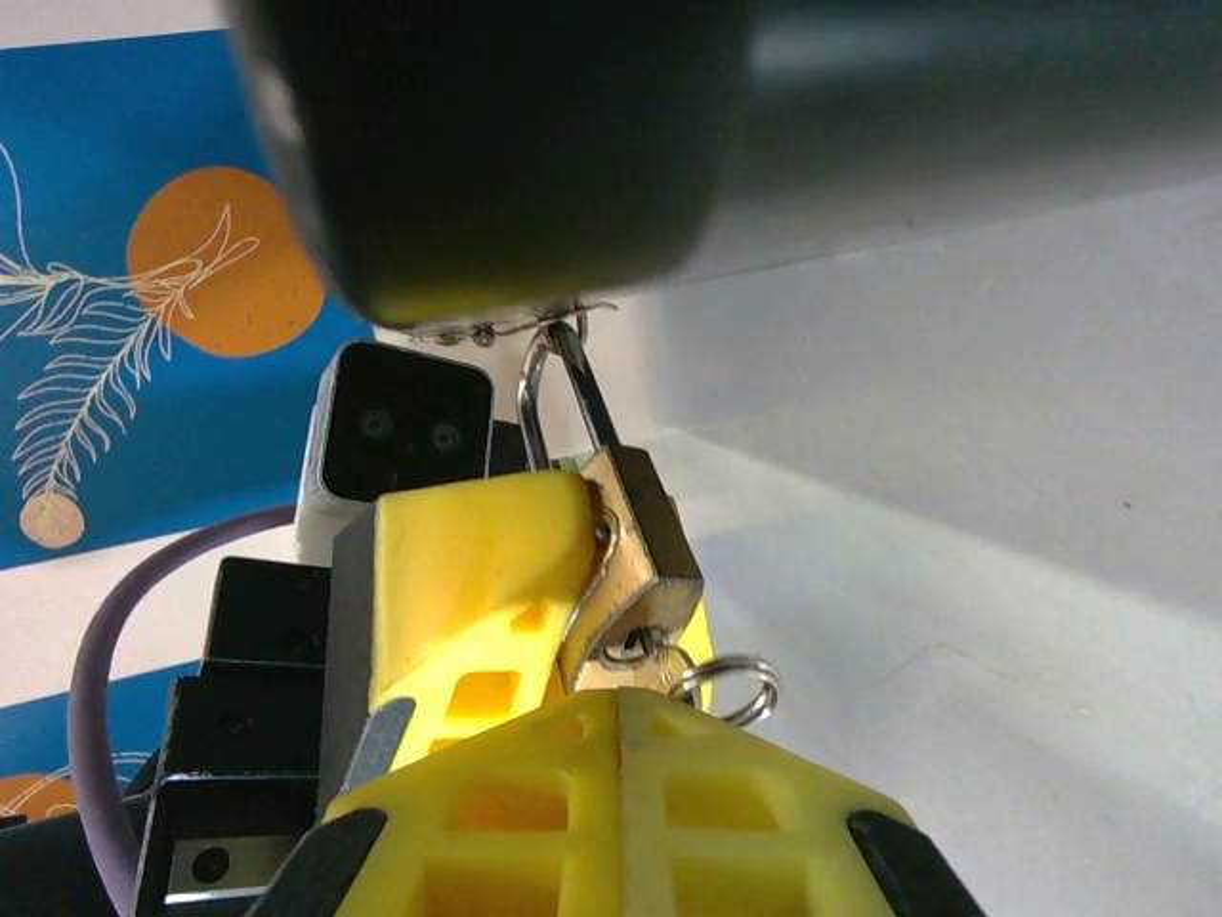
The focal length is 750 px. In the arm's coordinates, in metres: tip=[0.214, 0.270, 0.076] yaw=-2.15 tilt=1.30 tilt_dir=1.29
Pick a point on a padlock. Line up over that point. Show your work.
Padlock: pixel (638, 602)
Spot straight below the gripper: (1074, 600)
Offset right in the image ≈ -0.014 m
Offset up in the image ≈ 0.005 m
Image right, in the arm's axes = (cos(yaw), sin(yaw)) = (cos(-2.15), sin(-2.15)) = (-0.547, -0.837)
Image up, in the arm's axes = (-sin(yaw), cos(yaw)) = (0.837, -0.547)
Move = offset right · image right + offset up · image up = -0.014 · (-0.547, -0.837) + 0.005 · (0.837, -0.547) = (0.012, 0.009) m
Goal = tip + move = (0.214, 0.270) + (0.012, 0.009) = (0.226, 0.279) m
Length of the move = √(0.012² + 0.009²) = 0.015 m
Lined up before the move (within 0.02 m)? 0.015 < 0.02, so yes
